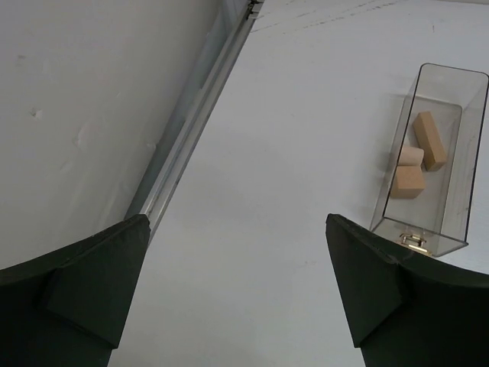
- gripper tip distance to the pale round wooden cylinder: 30 centimeters
